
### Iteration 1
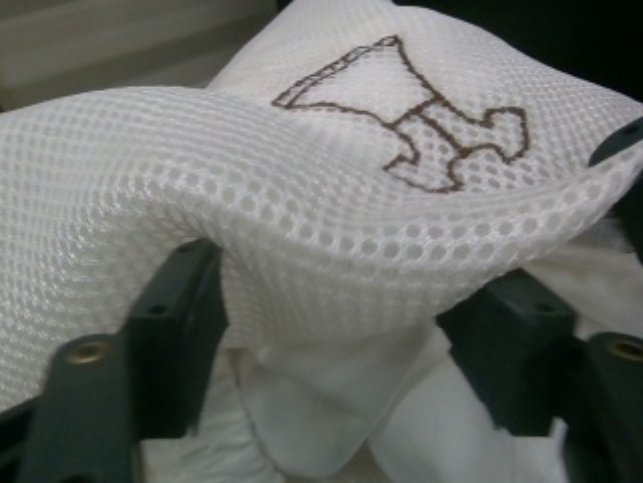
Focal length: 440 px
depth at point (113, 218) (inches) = 3.7
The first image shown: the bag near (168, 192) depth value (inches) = 3.6
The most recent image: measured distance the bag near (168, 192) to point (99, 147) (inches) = 1.0

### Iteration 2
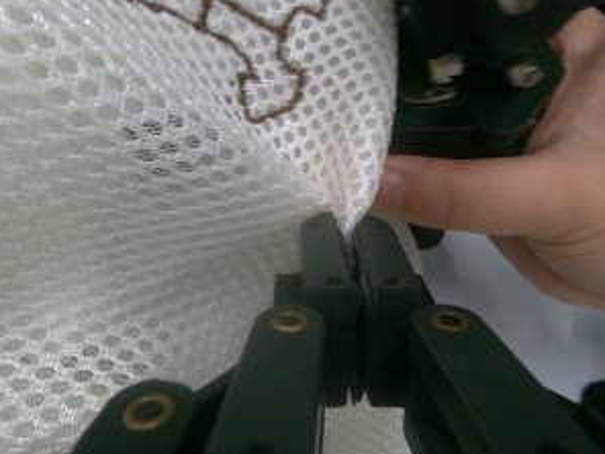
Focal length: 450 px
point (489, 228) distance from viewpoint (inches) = 5.2
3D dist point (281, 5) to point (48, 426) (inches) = 4.5
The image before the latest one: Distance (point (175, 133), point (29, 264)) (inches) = 2.0
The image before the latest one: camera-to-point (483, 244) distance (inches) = 3.5
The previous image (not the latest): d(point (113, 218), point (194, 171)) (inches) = 0.8
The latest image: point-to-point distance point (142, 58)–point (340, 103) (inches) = 2.1
